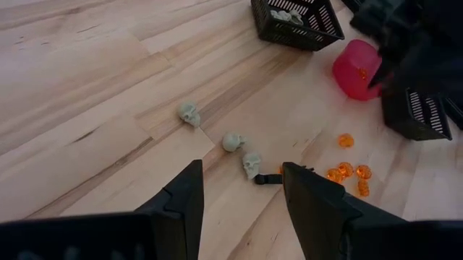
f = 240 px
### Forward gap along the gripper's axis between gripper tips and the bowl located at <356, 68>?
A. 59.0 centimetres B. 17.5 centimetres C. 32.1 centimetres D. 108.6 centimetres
C

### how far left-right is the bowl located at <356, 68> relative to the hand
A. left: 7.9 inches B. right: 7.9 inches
B

